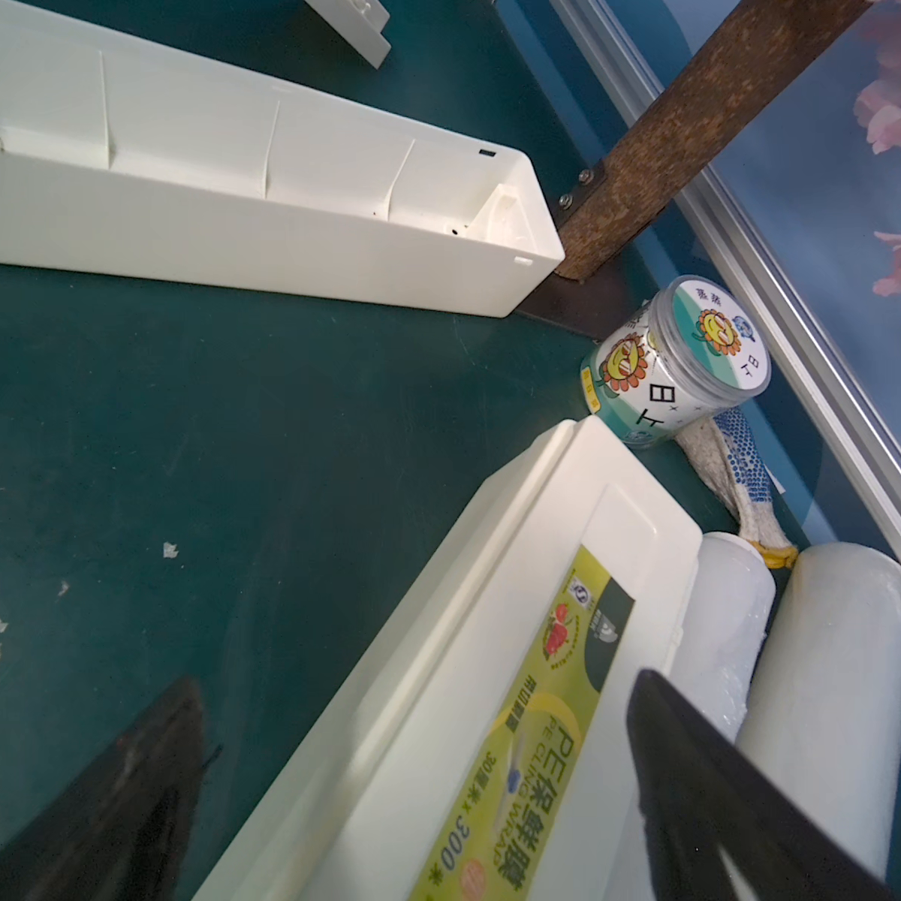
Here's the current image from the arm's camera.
Prompt: The whitish plastic wrap roll at (822, 727), left of the hand or right of it?
Response: right

Prompt: Is the jar at (682, 364) positioned less than 10 cm from the arm's fingertips?
Response: no

Prompt: Homework: in the wrist camera image, how far above or below the gripper axis is the whitish plastic wrap roll at (822, 727)? [centimetres] A rough figure will do. Use signs: + is down.
Response: +17

Prompt: What is the forward (approach-axis) distance from the jaw tips to the whitish plastic wrap roll at (822, 727)? [centimetres] A rough figure will do.
Response: 12

